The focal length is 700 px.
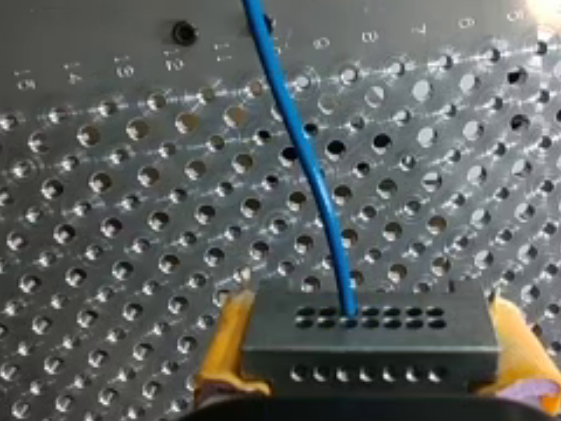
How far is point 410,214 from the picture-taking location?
0.309m

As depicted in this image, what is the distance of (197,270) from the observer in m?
0.319

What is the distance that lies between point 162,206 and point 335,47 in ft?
0.329

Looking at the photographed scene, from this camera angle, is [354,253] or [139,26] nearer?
[139,26]

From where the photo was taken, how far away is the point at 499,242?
0.312m

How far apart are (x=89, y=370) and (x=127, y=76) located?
136mm

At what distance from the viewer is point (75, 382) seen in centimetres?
33.9

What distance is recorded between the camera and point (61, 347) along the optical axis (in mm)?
332

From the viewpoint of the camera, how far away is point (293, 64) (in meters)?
0.292

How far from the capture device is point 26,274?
0.322m

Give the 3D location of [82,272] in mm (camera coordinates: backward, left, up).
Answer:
(-323, 87, -27)

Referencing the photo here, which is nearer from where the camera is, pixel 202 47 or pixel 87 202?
pixel 202 47

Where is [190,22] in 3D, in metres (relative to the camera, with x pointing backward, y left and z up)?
(-0.289, 0.035, 0.075)

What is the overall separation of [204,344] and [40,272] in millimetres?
78

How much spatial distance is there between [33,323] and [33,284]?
0.060 ft

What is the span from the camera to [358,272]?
32.0cm

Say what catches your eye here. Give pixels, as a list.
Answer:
- grey drilled connector block [365, 326]
